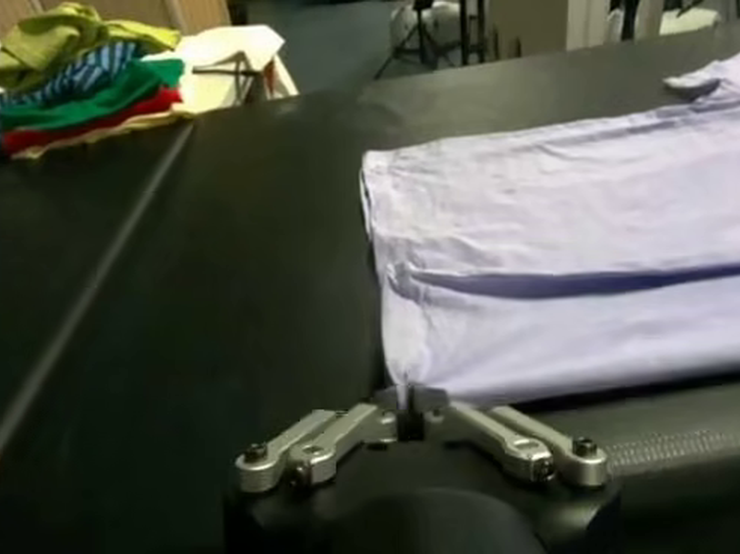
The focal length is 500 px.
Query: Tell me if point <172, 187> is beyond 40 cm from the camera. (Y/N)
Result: Y.
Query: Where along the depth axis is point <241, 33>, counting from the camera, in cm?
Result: 106.4 cm.
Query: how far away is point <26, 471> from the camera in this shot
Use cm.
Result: 25.6 cm.
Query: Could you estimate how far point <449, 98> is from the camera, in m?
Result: 0.571 m.
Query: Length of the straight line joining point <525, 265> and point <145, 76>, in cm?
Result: 56.8 cm.
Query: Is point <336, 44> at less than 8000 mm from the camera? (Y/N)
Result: Y.
